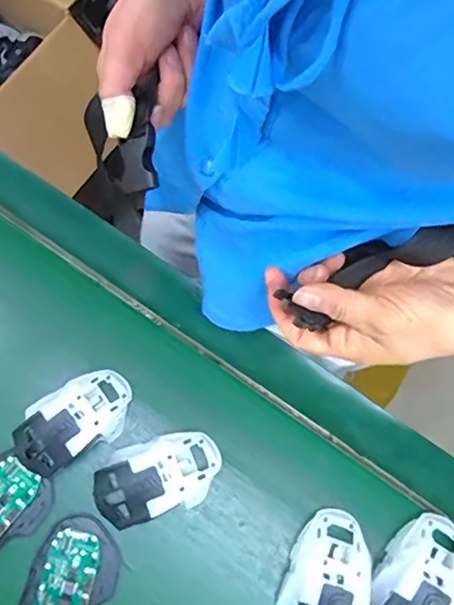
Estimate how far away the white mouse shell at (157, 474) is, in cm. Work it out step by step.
Endpoints: (93, 499), (222, 459)
Physical span ~ 12.0 cm
Span in pixels = sqrt((222 - 93)**2 + (499 - 459)**2) = 135 px
Focal length ~ 530 px
Depth = focal length * physical span / span in pixels = 530 * 12.0 / 135 = 47.1 cm
